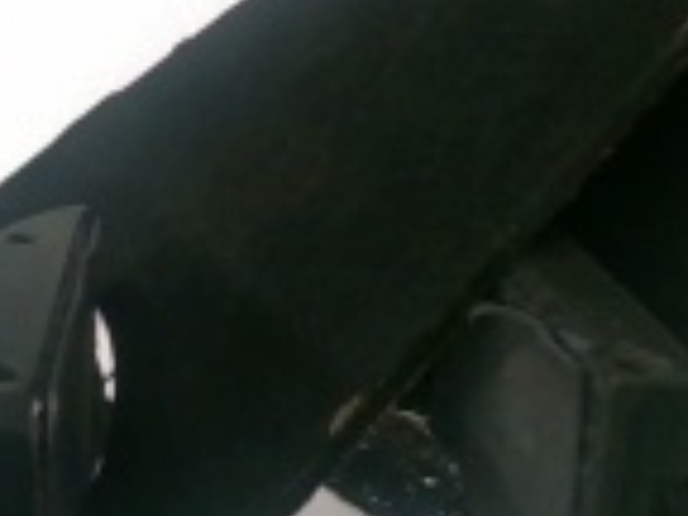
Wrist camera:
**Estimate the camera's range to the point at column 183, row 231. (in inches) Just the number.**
4.2

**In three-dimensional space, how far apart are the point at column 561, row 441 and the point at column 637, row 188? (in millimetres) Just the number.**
39

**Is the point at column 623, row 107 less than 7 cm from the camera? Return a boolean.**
false

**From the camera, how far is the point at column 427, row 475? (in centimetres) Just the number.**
11.9

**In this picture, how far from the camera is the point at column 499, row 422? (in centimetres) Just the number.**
8.3

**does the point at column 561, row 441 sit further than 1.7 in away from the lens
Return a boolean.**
true

